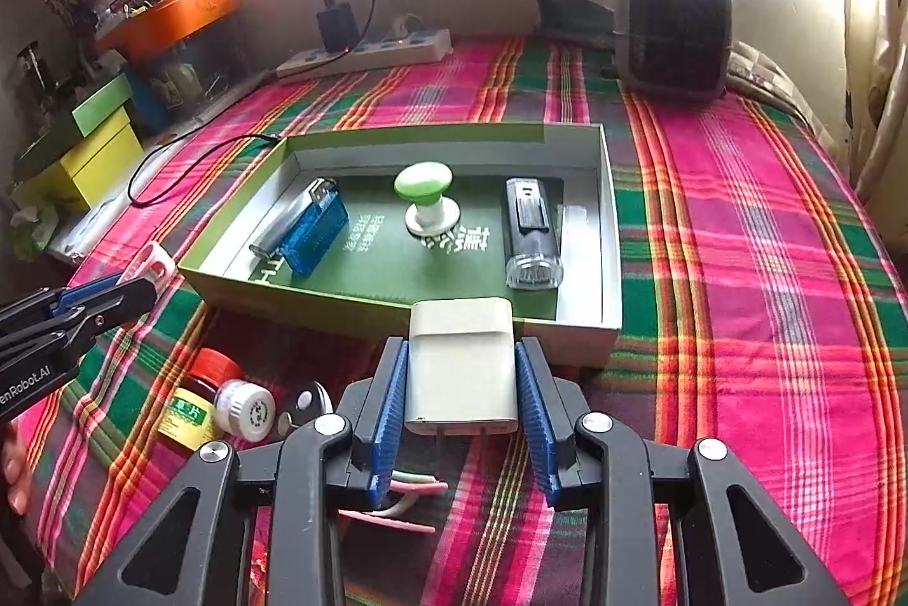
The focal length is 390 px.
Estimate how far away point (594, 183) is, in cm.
24.3
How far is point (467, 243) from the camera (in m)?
0.225
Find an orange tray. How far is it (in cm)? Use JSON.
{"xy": [175, 15], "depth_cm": 39.9}
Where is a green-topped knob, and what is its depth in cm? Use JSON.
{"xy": [423, 184], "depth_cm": 21.8}
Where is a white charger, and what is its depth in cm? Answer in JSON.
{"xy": [461, 377], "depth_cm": 11.0}
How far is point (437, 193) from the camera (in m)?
0.214
